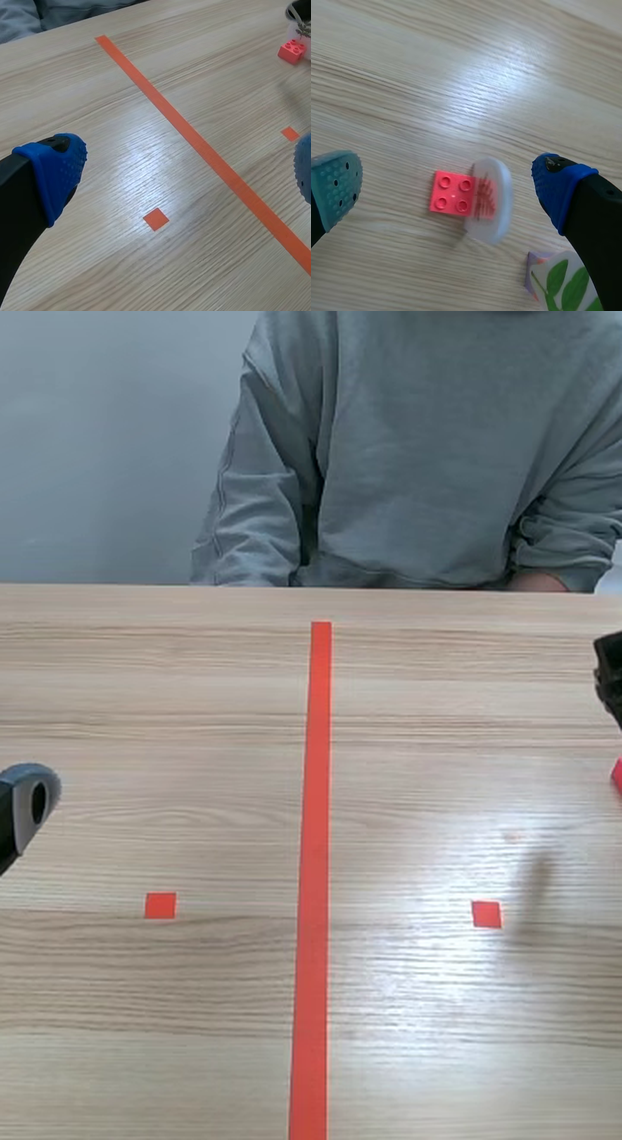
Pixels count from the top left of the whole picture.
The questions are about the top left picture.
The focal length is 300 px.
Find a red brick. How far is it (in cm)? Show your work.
Pixel: (291, 50)
Edge pixels: (282, 45), (302, 57)
Span in pixels = √((302 - 282)² + (57 - 45)²) = 23 px
Actual span ≈ 3.9 cm
Depth = focal length · actual span / span in pixels = 300 · 3.9 / 23 = 50.9 cm
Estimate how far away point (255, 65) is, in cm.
48.7
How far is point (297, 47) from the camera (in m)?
0.490
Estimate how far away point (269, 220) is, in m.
0.327
